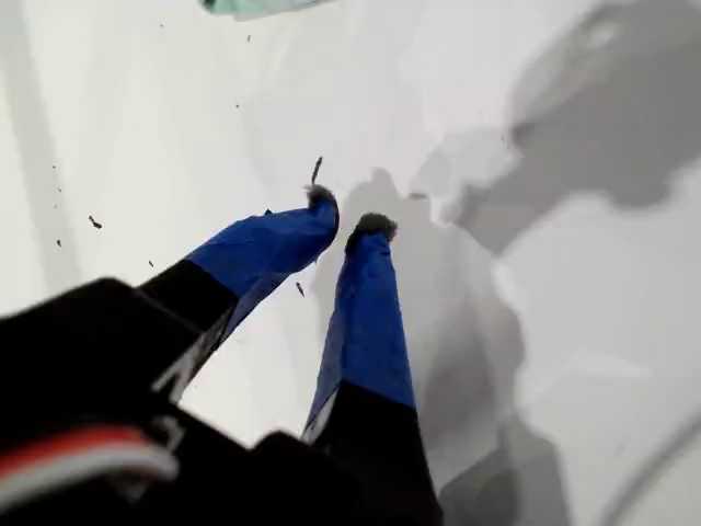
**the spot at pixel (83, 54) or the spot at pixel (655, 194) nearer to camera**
The spot at pixel (655, 194)

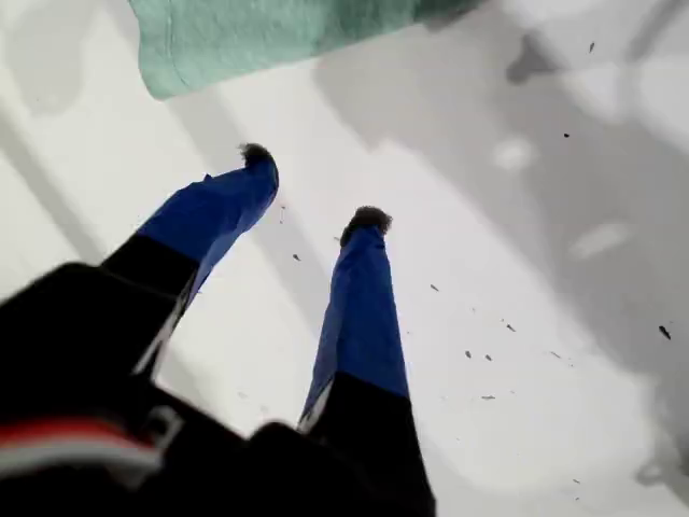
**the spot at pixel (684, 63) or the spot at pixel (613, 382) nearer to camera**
The spot at pixel (684, 63)

